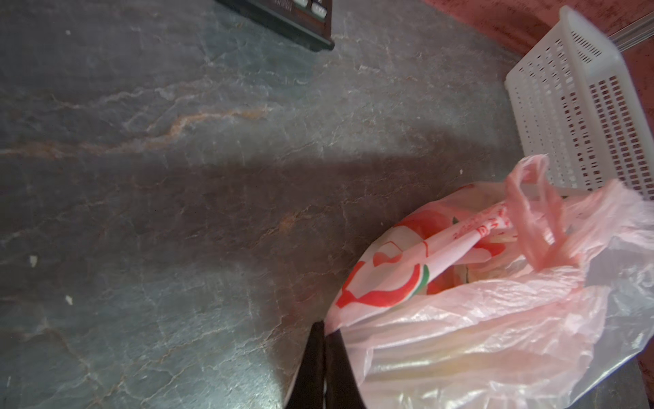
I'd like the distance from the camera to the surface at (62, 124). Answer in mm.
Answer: I'd estimate 155 millimetres.
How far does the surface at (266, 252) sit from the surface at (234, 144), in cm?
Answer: That's roughly 9.3 centimetres.
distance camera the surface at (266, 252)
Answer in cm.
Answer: 19.5 centimetres or so.
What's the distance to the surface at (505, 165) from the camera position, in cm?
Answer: It's 39.2 centimetres away.
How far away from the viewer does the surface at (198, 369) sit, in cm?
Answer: I'd estimate 16.0 centimetres.
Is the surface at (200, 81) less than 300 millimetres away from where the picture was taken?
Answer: yep
